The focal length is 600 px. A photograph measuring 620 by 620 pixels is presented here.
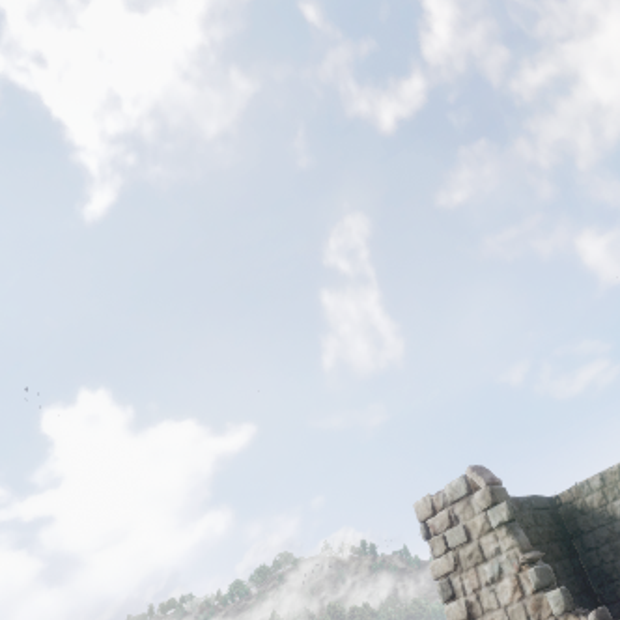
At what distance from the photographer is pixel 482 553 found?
11814 millimetres

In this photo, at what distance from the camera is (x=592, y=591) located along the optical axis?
49.5ft

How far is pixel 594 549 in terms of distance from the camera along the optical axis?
602 inches

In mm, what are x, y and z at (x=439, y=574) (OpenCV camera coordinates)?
(2828, 5398, 12449)

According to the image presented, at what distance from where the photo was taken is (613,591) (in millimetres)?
14727

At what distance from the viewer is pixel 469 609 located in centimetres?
1180

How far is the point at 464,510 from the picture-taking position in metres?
12.3

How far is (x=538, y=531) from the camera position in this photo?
15.0 metres

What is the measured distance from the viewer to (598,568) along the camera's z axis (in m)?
15.1

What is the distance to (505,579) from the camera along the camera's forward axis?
11.3 m
